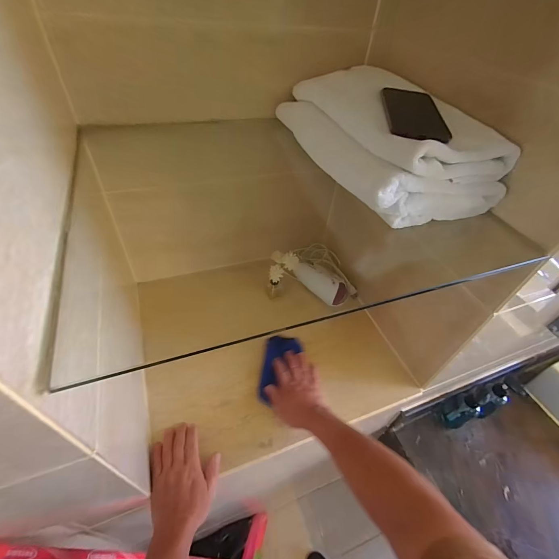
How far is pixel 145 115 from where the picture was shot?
58.3 cm

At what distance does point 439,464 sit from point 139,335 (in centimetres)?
83.1

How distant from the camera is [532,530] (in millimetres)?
708

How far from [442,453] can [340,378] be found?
39.5 cm

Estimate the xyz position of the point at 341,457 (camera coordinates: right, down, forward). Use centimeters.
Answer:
(10.1, 29.1, 49.4)

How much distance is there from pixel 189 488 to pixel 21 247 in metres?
0.462

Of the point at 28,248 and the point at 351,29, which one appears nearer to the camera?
the point at 28,248

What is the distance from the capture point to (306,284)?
0.874 m

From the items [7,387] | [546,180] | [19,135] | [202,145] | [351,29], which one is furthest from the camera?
[202,145]

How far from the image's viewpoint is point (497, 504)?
74.7 cm

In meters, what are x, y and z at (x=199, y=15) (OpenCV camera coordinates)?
(-0.133, -0.442, 0.505)

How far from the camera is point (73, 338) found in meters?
0.325

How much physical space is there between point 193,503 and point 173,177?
0.675m

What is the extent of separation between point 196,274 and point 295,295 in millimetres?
278

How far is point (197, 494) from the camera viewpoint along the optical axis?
0.509 m

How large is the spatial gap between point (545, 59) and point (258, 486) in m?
1.455

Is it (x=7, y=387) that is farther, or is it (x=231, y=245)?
(x=231, y=245)

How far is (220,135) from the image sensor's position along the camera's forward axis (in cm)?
72.9

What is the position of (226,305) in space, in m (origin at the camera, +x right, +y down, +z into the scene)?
(-0.142, 0.069, 0.811)

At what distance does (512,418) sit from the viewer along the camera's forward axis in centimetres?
89.8

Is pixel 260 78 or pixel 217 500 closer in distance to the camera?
pixel 260 78

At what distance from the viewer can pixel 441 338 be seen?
63.1cm

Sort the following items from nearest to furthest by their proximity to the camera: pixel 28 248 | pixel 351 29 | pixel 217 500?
pixel 28 248
pixel 351 29
pixel 217 500
